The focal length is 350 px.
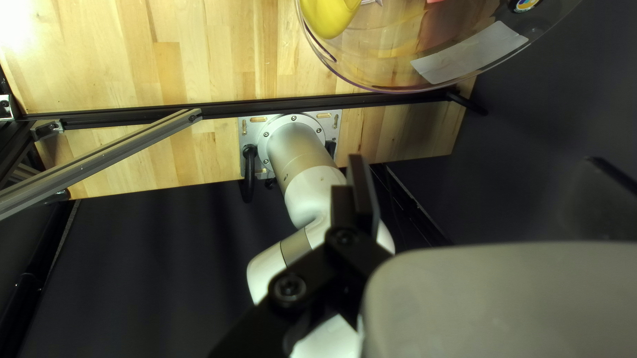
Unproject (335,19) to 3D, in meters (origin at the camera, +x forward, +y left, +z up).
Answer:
(0.396, -0.023, 0.178)

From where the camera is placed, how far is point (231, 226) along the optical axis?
835 millimetres

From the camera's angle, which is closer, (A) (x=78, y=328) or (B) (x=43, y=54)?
(B) (x=43, y=54)

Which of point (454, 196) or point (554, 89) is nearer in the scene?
point (554, 89)

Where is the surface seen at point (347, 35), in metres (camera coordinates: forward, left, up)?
(0.567, -0.052, 0.229)

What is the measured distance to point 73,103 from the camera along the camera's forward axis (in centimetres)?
50.2

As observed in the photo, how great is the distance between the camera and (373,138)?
27.61 inches

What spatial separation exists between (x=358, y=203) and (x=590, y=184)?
0.09 meters

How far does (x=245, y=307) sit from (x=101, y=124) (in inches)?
15.84

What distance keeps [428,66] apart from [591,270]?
40.4cm

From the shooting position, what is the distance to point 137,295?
68.0cm

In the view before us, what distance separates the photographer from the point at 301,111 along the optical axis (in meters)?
0.61

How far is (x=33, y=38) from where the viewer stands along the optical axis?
0.45m

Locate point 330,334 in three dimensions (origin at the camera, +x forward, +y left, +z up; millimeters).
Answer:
(374, -16, -167)

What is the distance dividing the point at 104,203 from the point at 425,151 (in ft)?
2.58

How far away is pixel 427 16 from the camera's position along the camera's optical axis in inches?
23.34

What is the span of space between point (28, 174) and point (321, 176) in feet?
1.35

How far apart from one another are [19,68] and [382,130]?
0.57 meters

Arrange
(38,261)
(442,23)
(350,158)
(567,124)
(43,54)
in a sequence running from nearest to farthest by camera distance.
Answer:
(350,158) < (43,54) < (567,124) < (442,23) < (38,261)

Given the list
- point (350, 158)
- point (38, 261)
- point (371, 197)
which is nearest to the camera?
point (371, 197)

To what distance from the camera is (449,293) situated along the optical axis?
68 millimetres

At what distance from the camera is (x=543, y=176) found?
60.2cm

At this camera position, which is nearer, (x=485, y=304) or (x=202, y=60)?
(x=485, y=304)
